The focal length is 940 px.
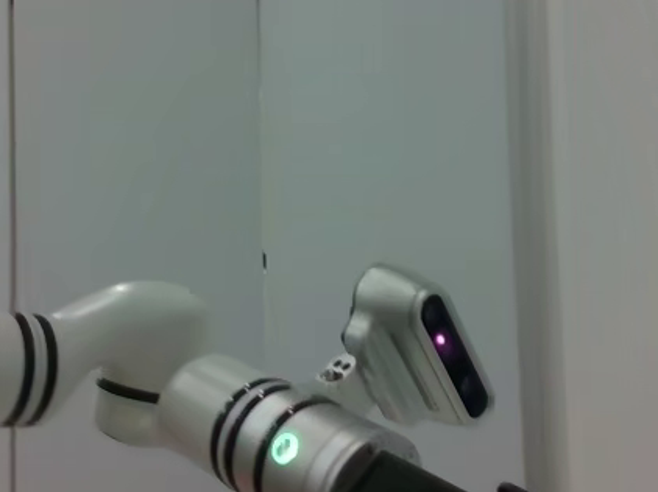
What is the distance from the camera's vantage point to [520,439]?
3.640ft

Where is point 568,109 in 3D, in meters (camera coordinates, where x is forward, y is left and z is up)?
(1.053, -0.264, 0.151)

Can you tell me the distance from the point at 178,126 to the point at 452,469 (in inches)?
21.18

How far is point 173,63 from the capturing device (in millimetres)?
1195

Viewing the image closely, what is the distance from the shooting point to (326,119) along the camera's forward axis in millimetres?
1152

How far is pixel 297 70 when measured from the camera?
3.802ft

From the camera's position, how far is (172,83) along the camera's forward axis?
119.6 cm

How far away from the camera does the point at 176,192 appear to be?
1.20m

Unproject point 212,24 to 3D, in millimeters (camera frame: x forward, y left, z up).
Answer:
(1188, 147, 281)

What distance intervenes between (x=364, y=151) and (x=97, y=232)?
0.36 m

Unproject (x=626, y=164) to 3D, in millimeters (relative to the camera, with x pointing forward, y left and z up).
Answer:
(915, -284, 79)

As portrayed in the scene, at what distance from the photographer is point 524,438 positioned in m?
1.15

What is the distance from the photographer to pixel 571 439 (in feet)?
3.54

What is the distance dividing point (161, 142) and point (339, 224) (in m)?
0.26

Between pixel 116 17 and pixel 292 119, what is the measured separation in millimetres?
268

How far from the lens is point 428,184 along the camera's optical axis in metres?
1.13

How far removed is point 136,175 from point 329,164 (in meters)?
0.25

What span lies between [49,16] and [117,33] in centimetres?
9.3
